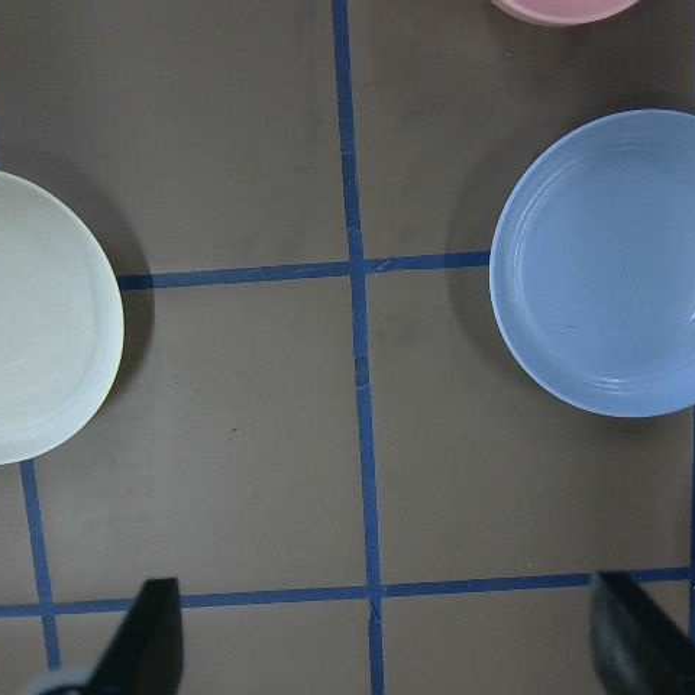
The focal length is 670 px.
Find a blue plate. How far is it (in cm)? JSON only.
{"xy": [640, 261], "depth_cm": 46.1}
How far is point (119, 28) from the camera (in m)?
0.445
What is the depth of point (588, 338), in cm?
46.9
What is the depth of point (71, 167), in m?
0.458
